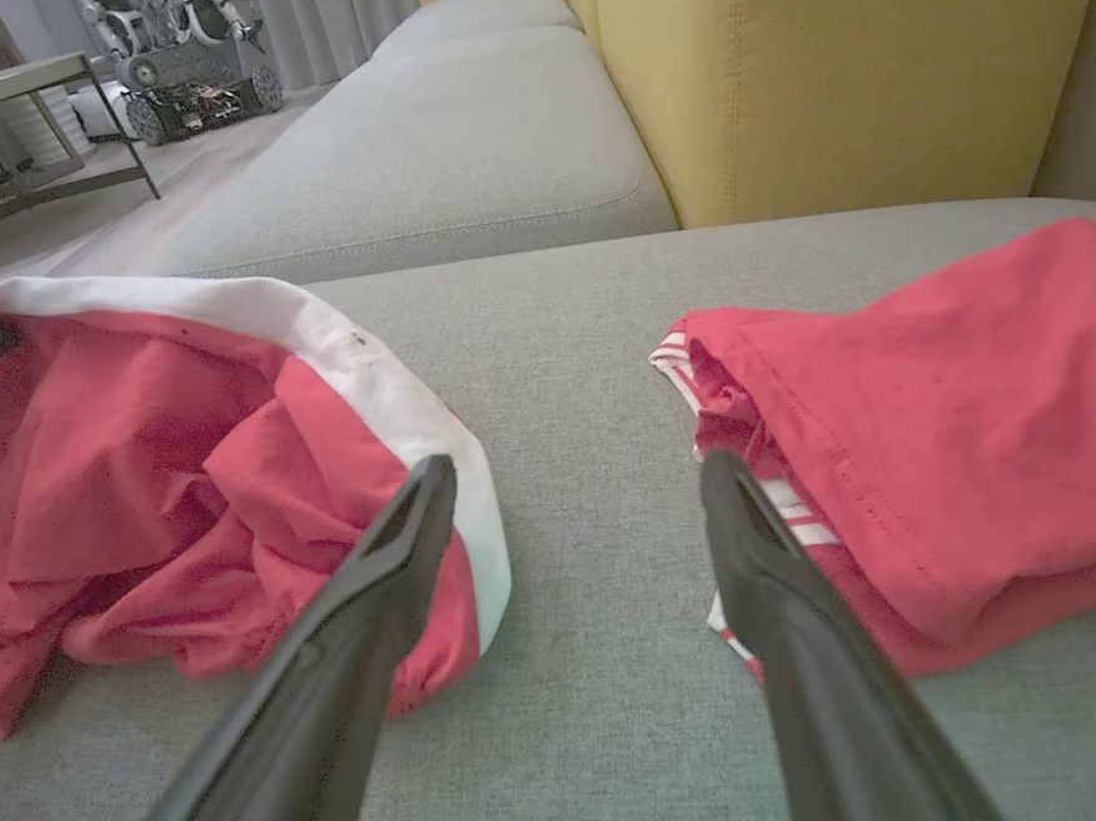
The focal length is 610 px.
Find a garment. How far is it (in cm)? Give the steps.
Pixel: (144, 472)
Opposite edges: (112, 277), (141, 659)
Apparent size = sqrt((141 - 112)**2 + (659 - 277)**2) = 383 px
Physical size ~ 13.0 cm
Depth = focal length * physical size / apparent size = 610 * 13.0 / 383 = 20.7 cm
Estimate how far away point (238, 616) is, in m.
0.19
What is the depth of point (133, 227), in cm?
188.9
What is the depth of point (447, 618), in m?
0.18
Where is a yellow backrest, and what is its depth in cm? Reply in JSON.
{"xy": [830, 51], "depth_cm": 46.5}
